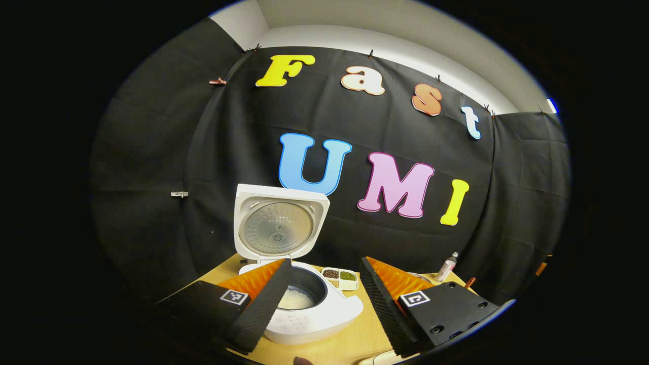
Operator: Distance from camera: which is greater, the spot at [367, 114] or the spot at [269, 272]?
[1] the spot at [367, 114]
[2] the spot at [269, 272]
Robot: 1
Operator: What's farther from the viewpoint: the spot at [193, 239] or the spot at [257, 239]?
[1] the spot at [193, 239]
[2] the spot at [257, 239]
Robot: 1
Operator: The spot at [388, 110] vs the spot at [302, 273], which is nearer the lens?
[1] the spot at [302, 273]
[2] the spot at [388, 110]
Robot: 1
Operator: Between the spot at [397, 166] and the spot at [302, 273], how far is it?
[1] 42.4 cm
[2] 64.7 cm
Robot: 2
Operator: How far from the camera would you say the spot at [397, 166] is?
[1] 45.5 cm
[2] 173.8 cm
[3] 71.1 cm
[4] 111.2 cm
Robot: 3
